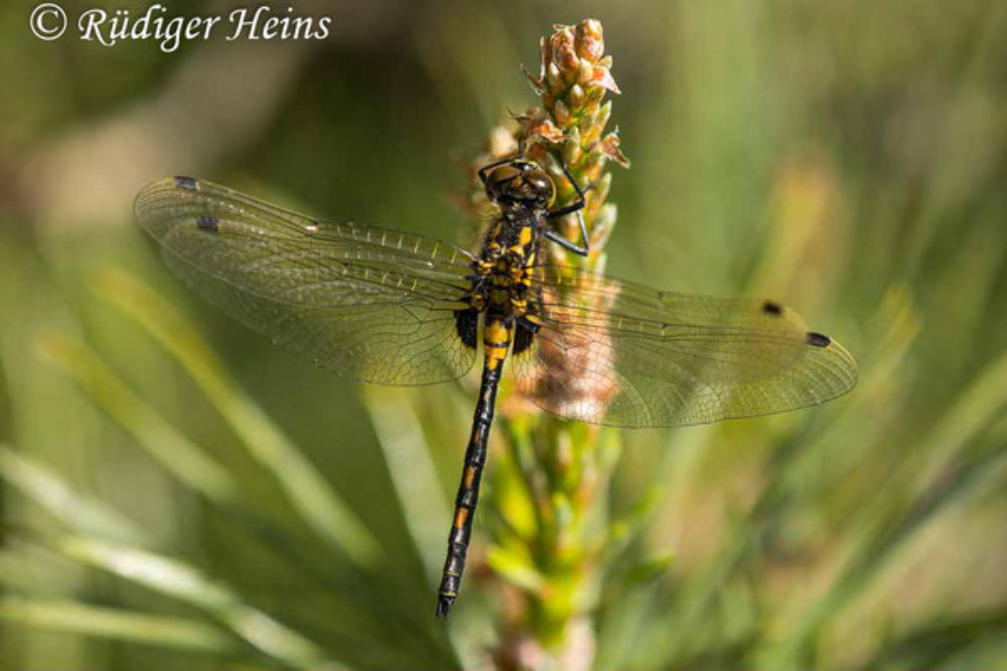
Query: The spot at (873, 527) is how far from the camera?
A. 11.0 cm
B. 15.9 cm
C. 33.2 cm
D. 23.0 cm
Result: A. 11.0 cm
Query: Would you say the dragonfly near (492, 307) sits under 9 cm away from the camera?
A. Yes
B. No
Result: B. No
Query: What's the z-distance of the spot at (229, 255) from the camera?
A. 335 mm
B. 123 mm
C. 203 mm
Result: B. 123 mm
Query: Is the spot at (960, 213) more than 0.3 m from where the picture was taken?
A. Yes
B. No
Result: B. No
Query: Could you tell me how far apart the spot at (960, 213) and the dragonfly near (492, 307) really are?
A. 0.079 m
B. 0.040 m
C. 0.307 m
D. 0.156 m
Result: B. 0.040 m
